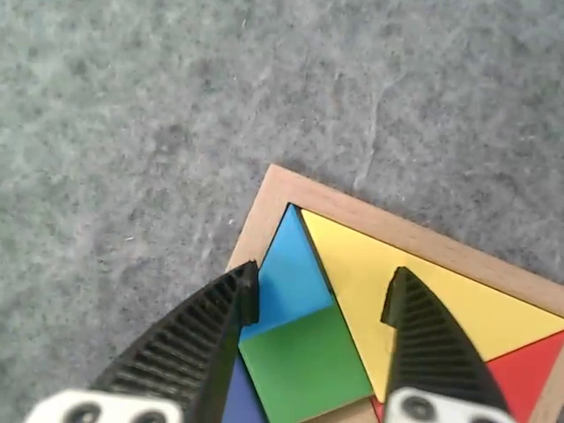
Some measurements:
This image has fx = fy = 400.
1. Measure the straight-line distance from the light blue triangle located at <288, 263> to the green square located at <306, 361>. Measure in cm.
3.3 centimeters
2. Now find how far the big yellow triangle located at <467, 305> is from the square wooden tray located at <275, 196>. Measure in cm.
7.2 centimeters
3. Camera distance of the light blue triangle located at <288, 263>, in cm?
13.5 centimeters
